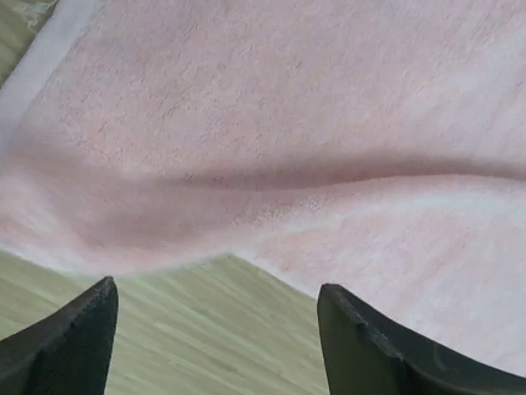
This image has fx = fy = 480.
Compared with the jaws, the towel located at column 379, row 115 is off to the right.
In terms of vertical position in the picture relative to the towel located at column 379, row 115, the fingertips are further down.
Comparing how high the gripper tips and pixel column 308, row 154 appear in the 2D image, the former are lower.
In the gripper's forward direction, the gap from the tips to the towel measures 6 in.
